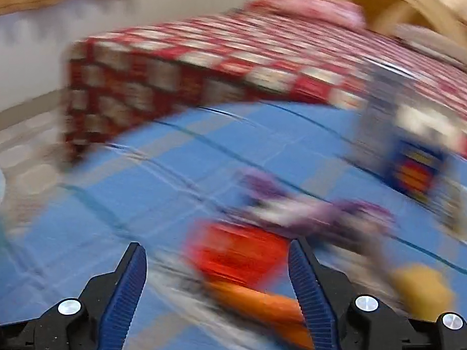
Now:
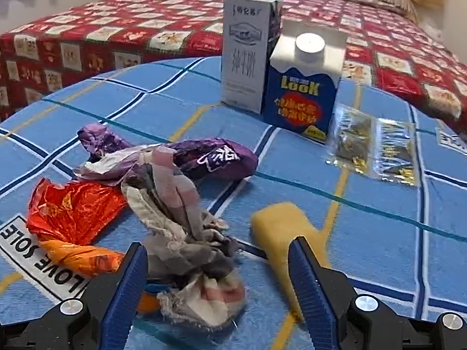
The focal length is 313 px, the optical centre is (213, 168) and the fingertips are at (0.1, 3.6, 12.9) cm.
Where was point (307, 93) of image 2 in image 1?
[423, 164]
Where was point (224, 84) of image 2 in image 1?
[349, 141]
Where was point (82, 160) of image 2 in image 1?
[239, 203]
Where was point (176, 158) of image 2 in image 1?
[336, 216]
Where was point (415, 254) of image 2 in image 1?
out of view
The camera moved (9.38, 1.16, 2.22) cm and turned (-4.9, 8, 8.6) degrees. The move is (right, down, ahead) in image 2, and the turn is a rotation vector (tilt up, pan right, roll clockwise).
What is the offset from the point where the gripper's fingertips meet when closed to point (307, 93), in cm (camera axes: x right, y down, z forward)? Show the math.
Same point in image 1: (423, 164)
Lens distortion: too large to triangulate
Estimated depth ≈ 29.2 cm
Right of the camera ≈ 9.2 cm
Down from the camera ≈ -7.4 cm
From the fingertips = (right, down, depth) - fingertips = (9.2, -7.4, 29.2) - (0.1, 3.6, 12.9) = (9.1, -11.0, 16.3) cm
Between the fingers? no
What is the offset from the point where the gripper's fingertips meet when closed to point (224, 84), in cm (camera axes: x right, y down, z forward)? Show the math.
Same point in image 1: (349, 141)
Lens distortion: too large to triangulate
Estimated depth ≈ 34.7 cm
Right of the camera ≈ 1.2 cm
Down from the camera ≈ -9.5 cm
From the fingertips = (right, down, depth) - fingertips = (1.2, -9.5, 34.7) - (0.1, 3.6, 12.9) = (1.1, -13.1, 21.8) cm
Between the fingers? no
